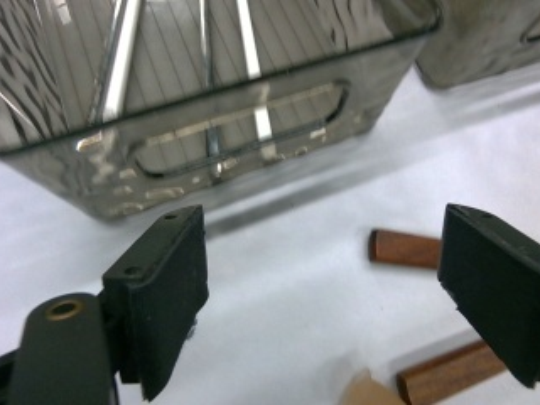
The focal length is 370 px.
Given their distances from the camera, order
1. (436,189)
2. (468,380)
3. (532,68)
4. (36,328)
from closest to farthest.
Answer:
(36,328) < (468,380) < (436,189) < (532,68)

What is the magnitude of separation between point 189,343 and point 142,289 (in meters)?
0.10

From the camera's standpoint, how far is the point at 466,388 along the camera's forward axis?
0.15 meters

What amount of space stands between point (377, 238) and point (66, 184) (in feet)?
0.41

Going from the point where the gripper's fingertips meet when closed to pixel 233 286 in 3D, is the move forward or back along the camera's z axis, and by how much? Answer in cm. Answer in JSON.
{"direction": "forward", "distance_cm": 5.5}

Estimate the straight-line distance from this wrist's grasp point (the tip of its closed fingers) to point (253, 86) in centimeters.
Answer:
4.9

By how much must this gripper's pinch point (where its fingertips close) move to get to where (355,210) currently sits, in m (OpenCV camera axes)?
(0.025, -0.004, 0.068)

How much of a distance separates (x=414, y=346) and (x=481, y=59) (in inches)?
5.81

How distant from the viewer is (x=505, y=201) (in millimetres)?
184

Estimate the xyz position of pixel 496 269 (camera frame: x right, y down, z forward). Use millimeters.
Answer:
(42, 12, 65)

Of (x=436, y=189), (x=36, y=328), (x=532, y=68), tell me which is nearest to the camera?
(x=36, y=328)

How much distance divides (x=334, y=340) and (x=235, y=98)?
111mm

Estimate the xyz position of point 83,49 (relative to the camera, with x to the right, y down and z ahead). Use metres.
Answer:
(-0.100, -0.082, 0.203)

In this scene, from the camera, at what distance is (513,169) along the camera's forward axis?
190 mm

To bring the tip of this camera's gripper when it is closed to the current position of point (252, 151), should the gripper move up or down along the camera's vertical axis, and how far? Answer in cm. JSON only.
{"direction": "up", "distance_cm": 3.0}

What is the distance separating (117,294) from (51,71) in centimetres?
17.4

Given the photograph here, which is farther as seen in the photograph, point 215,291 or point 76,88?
point 76,88

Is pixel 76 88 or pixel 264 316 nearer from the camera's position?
pixel 264 316

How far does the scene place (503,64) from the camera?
0.20 m

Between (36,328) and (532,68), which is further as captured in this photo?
(532,68)

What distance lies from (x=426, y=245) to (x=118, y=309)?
0.457ft

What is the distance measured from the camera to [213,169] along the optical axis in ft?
0.53

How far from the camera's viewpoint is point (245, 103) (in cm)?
12.2

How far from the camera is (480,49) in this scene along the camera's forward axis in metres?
0.17

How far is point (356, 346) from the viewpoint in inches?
6.29

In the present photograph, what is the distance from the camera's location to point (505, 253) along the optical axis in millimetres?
63

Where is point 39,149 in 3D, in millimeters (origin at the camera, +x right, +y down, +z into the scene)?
(-64, -15, 106)
